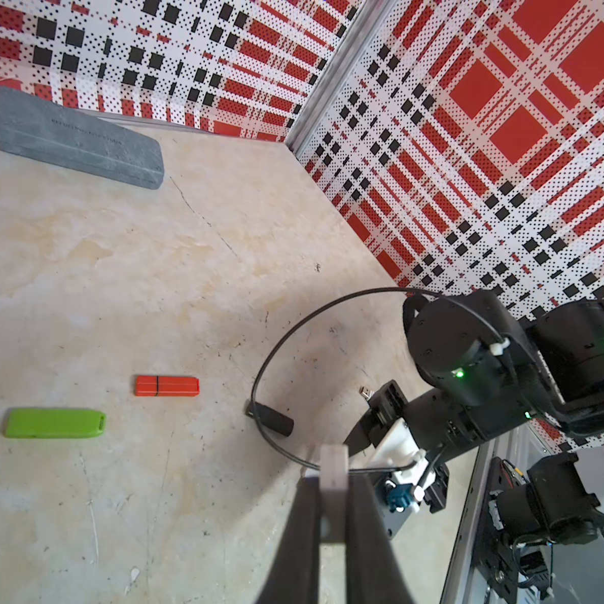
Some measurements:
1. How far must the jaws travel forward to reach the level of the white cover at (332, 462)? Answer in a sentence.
The fingertips would draw level with the white cover at (332, 462) after a forward move of 0.005 m.
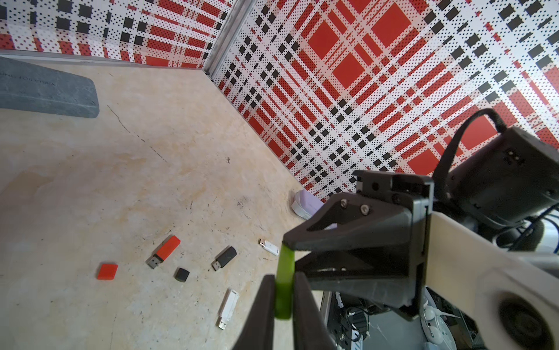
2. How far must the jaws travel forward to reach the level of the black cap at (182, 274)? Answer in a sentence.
The fingertips would draw level with the black cap at (182, 274) after a forward move of 0.145 m.
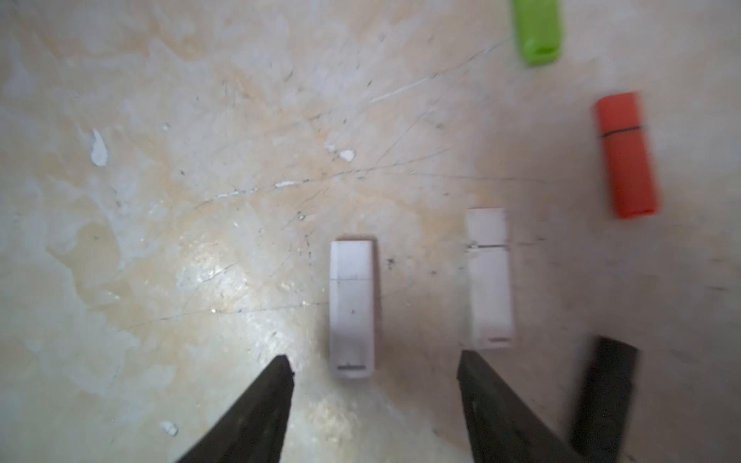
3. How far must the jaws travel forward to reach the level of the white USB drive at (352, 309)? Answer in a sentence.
The fingertips would draw level with the white USB drive at (352, 309) after a forward move of 0.030 m.
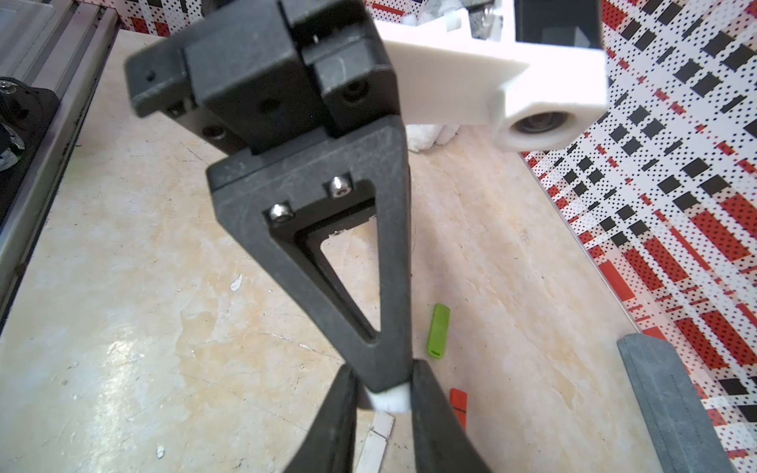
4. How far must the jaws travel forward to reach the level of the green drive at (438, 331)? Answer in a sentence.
The fingertips would draw level with the green drive at (438, 331) after a forward move of 0.160 m.
